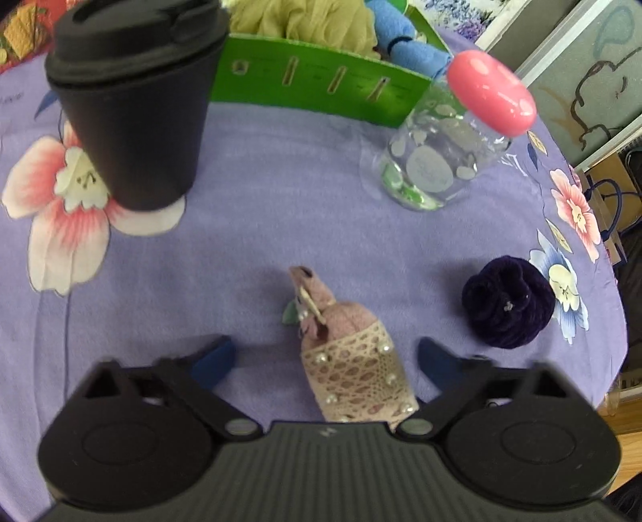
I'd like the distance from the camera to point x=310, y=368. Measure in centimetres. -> roughly 13.0 cm
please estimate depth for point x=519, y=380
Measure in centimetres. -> roughly 7.6 cm
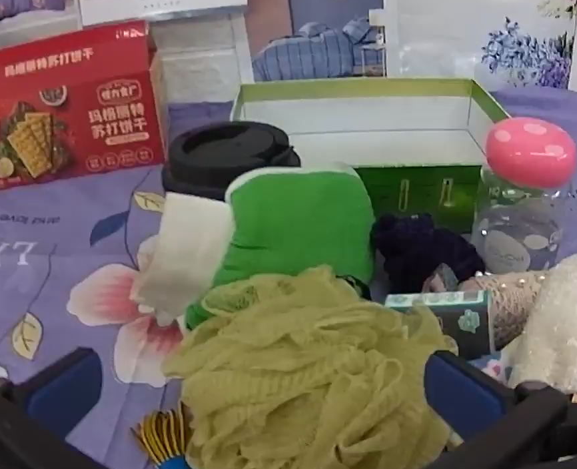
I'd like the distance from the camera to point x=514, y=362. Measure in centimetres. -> roughly 22.3 cm
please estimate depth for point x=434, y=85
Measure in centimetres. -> roughly 55.1 cm
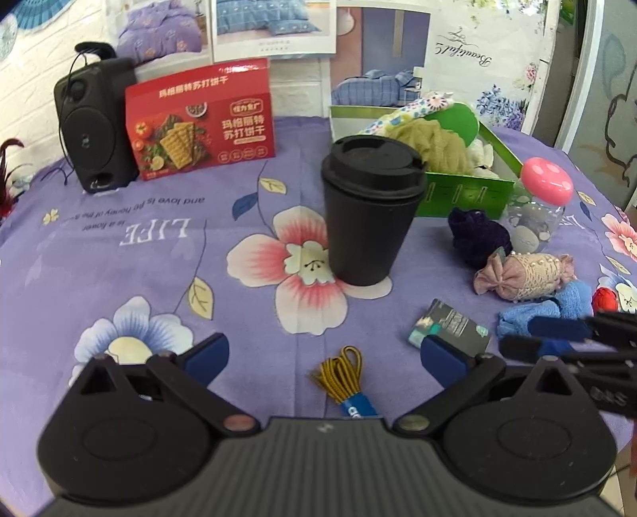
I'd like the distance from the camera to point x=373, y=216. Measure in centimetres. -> roughly 21.5 cm
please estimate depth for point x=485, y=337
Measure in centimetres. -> roughly 21.8 cm
